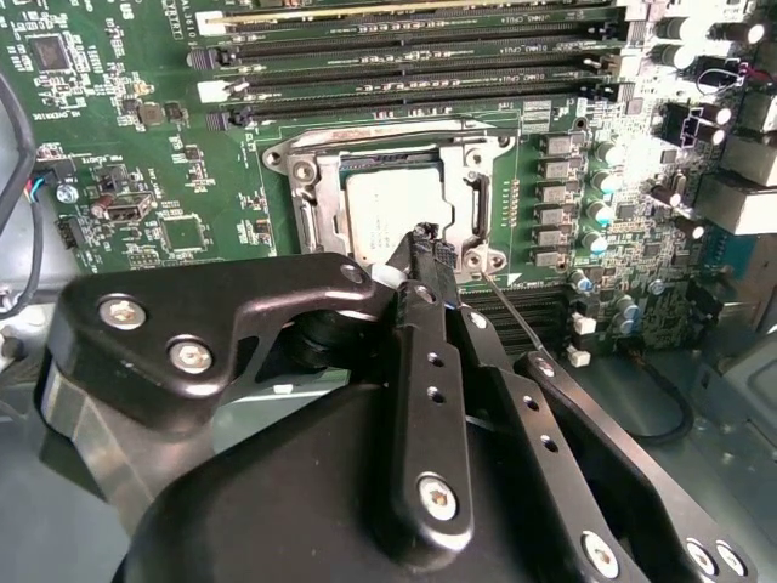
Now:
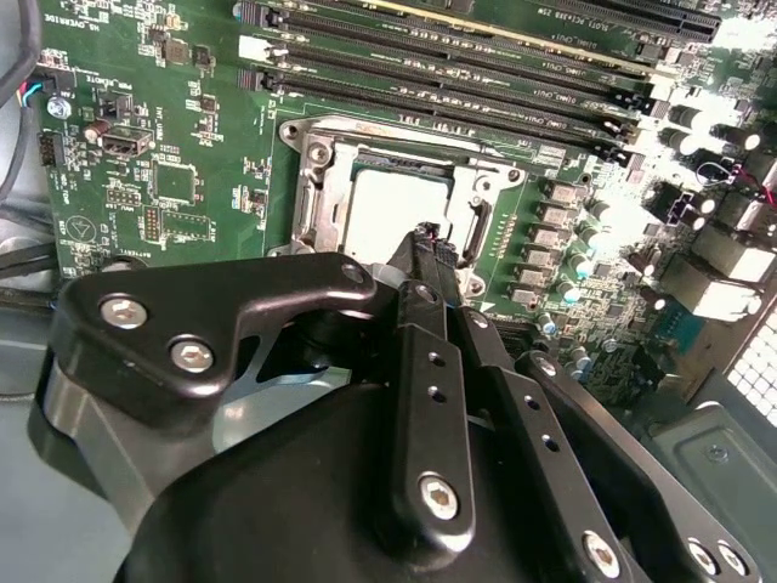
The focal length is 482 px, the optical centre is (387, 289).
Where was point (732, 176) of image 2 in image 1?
[741, 77]
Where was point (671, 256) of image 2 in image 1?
[700, 179]
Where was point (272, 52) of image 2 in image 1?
[232, 89]
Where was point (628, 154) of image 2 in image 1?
[615, 87]
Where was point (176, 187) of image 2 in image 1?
[186, 237]
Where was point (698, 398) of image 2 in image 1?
[767, 322]
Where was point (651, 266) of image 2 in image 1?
[677, 195]
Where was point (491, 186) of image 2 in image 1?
[482, 158]
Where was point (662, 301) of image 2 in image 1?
[700, 229]
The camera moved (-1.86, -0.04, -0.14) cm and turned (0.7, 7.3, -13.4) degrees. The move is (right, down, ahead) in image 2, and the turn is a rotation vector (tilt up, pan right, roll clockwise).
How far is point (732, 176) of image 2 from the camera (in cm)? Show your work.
Match in image 1: (741, 77)
Lens distortion: small
Corrected for the turn = (741, 77) rotated by (-0.7, -7.3, 13.4) degrees = (687, 174)
Shift in x = 687 - 732 = -45 px
Pixels from centre = 687 - 387 = 300 px
Depth = (focal length × move right - pixels from centre × move ahead) / shift = (482 × (-1.86) - 300 × (-0.14)) / (-45) = (-896.52 - (-42)) / (-45) = -854.52 / (-45) = 19.0 cm
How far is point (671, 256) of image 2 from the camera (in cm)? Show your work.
Match in image 1: (700, 179)
Lens distortion: small
Corrected for the turn = (700, 179) rotated by (-0.7, -7.3, 13.4) degrees = (633, 256)
Shift in x = 633 - 671 = -38 px
Pixels from centre = 633 - 387 = 246 px
Depth = (focal length × move right - pixels from centre × move ahead) / shift = (482 × (-1.86) - 246 × (-0.14)) / (-38) = (-896.52 - (-34.44)) / (-38) = -862.08 / (-38) = 22.7 cm
